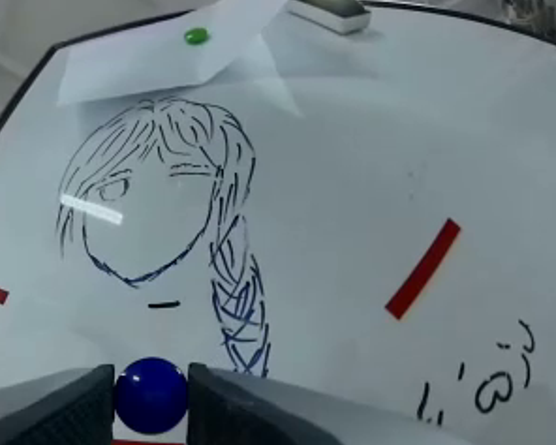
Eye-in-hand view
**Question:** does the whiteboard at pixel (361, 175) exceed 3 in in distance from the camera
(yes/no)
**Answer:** yes

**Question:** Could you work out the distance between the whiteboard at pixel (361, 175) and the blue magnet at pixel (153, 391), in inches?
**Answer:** about 7.0 in

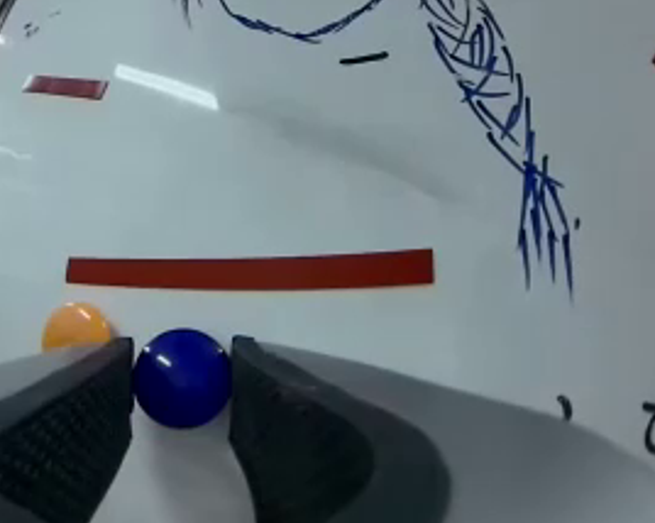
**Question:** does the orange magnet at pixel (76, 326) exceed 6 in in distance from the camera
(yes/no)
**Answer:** no

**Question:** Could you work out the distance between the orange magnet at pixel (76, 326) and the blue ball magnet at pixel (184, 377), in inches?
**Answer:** about 1.7 in

